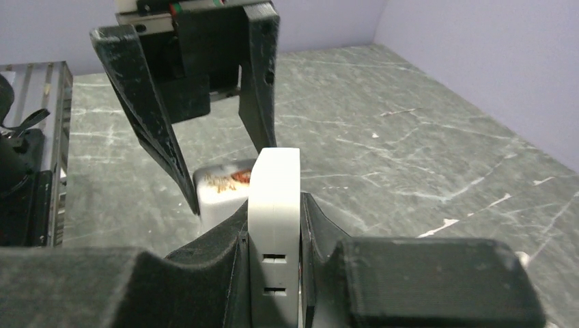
Pixel [170, 68] sits 19.7 centimetres from the camera.
The straight-line distance between pixel [387, 223] and pixel [295, 253] is 29.3 centimetres.
Between pixel [387, 223] and pixel [295, 253], the object deeper in the scene is pixel [387, 223].
Seen from the camera, pixel [414, 143] lies at a depth of 48.8 centimetres.
Seen from the camera, pixel [182, 56] lies at a depth of 18.6 centimetres.
